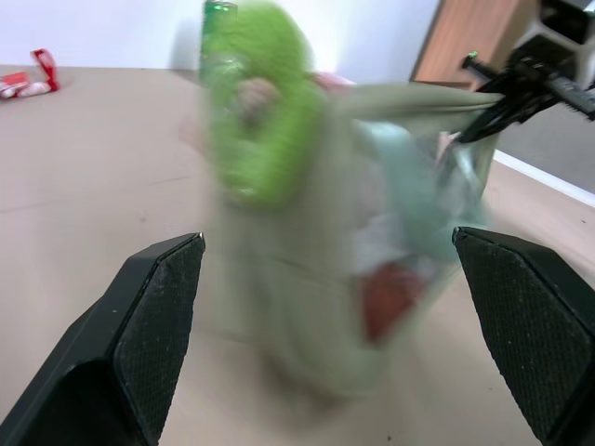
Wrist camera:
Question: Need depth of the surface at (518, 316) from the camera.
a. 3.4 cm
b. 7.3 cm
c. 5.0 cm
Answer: b

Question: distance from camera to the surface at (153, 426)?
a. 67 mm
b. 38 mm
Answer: a

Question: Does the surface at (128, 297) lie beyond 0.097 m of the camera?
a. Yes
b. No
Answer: b

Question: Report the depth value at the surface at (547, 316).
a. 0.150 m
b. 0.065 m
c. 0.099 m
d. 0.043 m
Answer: b

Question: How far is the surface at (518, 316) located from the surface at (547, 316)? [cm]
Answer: 0.8 cm.

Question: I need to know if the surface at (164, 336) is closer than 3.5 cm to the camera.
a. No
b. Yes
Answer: a

